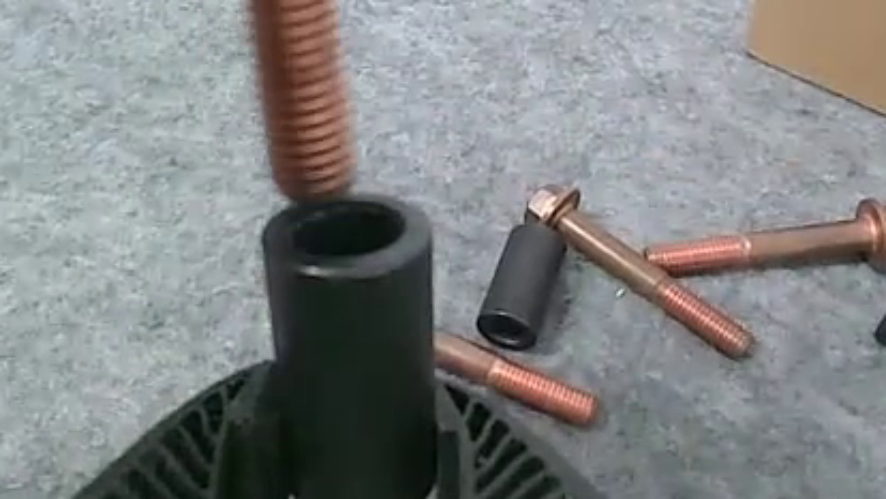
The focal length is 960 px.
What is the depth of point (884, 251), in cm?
28.0
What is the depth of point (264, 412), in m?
0.120
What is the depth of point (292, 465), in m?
0.125
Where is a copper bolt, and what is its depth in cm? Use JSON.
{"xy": [617, 258], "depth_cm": 28.3}
